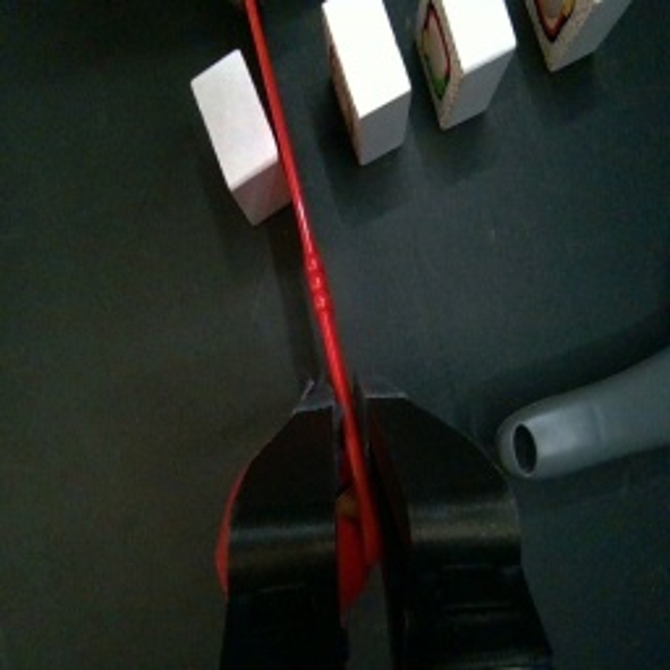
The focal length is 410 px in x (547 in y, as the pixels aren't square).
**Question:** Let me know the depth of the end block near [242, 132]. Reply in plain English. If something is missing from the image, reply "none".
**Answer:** The end block near [242, 132] lies at roughly 14.3 cm from the camera.

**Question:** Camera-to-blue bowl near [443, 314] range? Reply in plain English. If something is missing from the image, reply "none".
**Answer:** none

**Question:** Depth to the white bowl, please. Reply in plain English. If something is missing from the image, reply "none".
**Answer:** none

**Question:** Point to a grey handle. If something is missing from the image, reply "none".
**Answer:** [590, 420]

